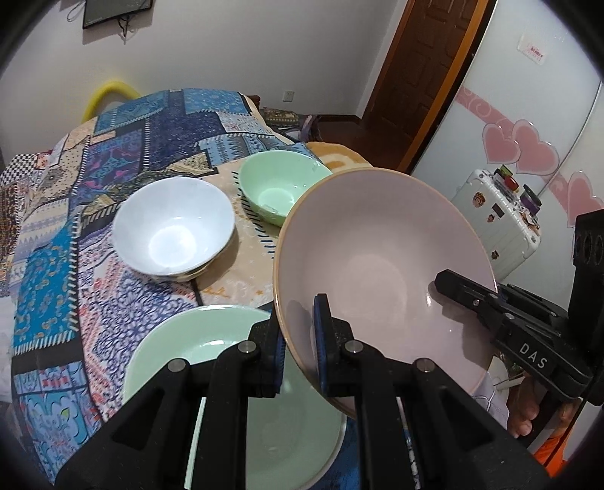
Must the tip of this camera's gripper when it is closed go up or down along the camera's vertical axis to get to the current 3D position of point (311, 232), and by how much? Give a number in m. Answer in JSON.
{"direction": "up", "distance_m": 0.041}

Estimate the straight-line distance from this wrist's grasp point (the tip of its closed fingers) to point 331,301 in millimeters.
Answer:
22

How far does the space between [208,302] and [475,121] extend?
4.189 feet

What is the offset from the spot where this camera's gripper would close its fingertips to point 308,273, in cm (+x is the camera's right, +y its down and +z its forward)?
(0.3, -1.8, 0.2)

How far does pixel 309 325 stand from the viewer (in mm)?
112

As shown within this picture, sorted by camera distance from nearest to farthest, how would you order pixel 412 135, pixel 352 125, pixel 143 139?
pixel 143 139
pixel 412 135
pixel 352 125

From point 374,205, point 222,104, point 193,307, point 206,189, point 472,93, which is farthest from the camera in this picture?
point 472,93

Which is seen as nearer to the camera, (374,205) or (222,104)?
(374,205)

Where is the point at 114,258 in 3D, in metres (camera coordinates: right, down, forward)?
(-0.226, 0.018, 0.212)

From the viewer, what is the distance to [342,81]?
165.2 cm

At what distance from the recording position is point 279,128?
133.0 cm

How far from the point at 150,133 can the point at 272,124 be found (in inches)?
38.74

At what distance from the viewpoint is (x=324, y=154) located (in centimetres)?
39.3

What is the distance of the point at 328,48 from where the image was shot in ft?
4.263

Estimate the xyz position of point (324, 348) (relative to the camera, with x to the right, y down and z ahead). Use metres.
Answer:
(0.008, 0.038, 0.077)

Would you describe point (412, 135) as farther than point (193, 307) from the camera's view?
Yes

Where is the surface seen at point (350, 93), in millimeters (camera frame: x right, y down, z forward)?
(449, -1411, 1816)

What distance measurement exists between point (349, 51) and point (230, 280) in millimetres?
2040

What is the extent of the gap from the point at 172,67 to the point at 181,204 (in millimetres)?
1292

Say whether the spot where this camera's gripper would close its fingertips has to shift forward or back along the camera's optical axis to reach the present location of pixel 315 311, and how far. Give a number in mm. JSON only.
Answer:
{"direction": "back", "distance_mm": 26}

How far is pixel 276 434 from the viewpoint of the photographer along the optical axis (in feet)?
0.493

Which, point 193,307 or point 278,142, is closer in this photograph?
point 193,307

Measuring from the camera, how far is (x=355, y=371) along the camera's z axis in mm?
68

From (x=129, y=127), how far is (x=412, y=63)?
201.3 centimetres

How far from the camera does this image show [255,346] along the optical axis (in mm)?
77

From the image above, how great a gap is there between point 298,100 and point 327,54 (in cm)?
47.0

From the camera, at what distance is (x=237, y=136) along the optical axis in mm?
463
